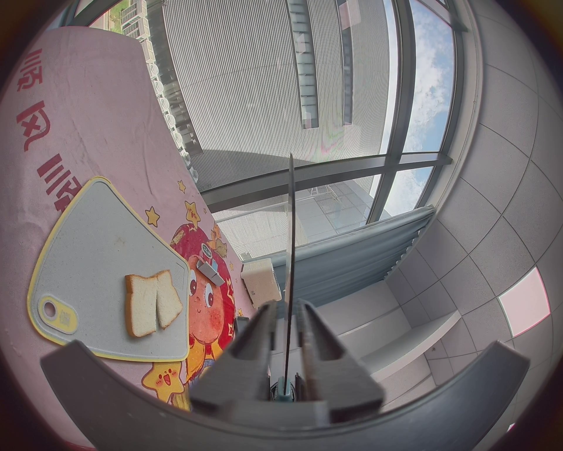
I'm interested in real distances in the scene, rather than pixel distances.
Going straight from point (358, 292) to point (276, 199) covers 274.5 centimeters.
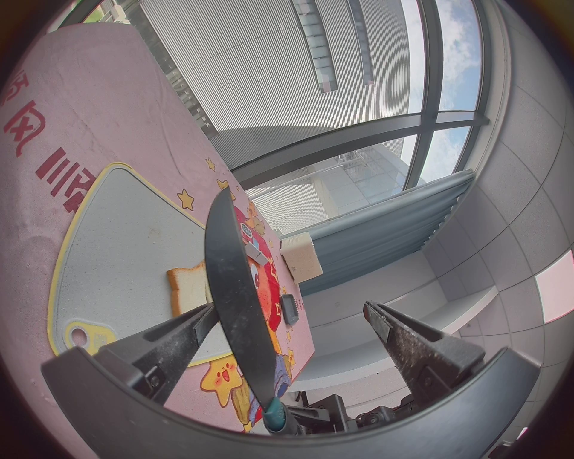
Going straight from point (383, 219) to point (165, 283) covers 137.9 centimeters.
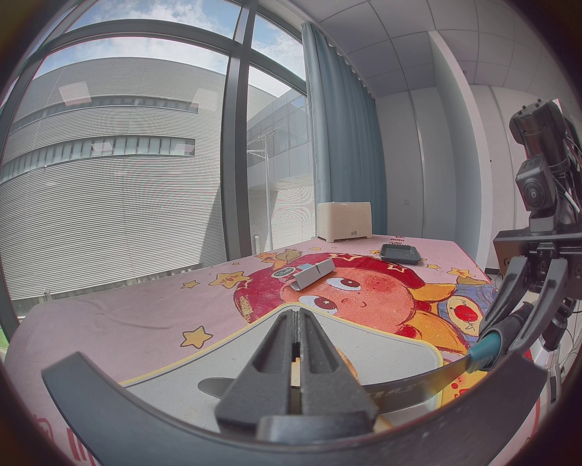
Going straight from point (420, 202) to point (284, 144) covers 237.3 centimeters.
